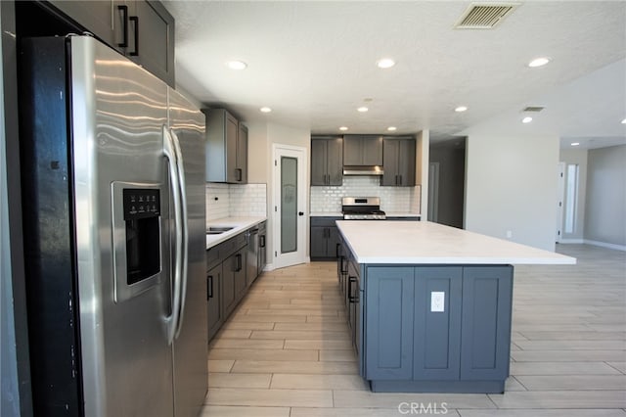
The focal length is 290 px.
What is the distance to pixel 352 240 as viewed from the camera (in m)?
2.25

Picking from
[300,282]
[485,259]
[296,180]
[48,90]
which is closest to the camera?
[48,90]

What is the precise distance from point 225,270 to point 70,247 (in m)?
1.86

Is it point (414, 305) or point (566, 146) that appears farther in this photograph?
point (566, 146)

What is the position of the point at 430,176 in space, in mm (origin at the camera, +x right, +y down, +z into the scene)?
(3124, -843, 7809)

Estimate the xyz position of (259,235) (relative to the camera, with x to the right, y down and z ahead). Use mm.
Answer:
(-746, 377, 4125)

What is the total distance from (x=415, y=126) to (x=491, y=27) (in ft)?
10.2

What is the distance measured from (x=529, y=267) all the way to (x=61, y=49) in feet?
20.0

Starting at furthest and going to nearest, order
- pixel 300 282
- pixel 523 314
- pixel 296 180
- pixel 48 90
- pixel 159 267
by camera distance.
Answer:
pixel 296 180 → pixel 300 282 → pixel 523 314 → pixel 159 267 → pixel 48 90

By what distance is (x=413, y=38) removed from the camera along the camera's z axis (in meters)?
2.06

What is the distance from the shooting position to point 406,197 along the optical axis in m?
5.87

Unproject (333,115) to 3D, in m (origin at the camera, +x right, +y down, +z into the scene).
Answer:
(0.29, -1.33, 4.25)

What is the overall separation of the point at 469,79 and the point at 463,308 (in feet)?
7.26

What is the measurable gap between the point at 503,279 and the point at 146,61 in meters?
2.32

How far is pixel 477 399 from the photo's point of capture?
5.91 ft

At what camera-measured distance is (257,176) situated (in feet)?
15.3

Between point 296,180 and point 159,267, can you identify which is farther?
point 296,180

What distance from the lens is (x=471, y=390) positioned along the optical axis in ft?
6.10

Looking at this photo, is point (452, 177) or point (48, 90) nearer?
point (48, 90)

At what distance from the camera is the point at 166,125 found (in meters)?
1.15

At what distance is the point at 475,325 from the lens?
1793 millimetres

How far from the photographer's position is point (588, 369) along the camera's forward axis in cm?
211

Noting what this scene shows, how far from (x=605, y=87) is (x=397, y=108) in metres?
3.07
